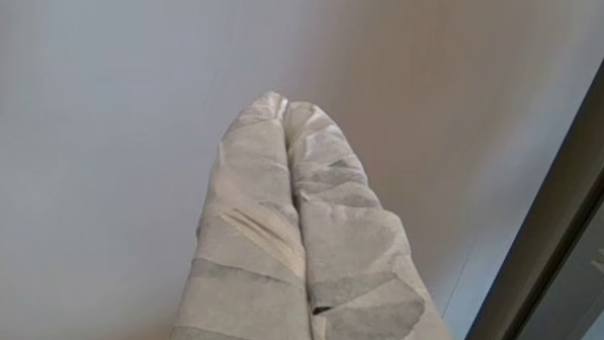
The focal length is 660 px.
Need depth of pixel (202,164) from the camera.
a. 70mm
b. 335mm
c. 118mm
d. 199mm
b
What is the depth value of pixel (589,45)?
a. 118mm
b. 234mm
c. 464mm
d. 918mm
c
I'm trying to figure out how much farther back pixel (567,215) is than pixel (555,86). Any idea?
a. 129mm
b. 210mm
a
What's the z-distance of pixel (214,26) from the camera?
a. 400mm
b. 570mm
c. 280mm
c
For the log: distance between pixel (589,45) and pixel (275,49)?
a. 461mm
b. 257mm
b
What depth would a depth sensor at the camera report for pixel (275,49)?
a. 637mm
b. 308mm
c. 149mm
b
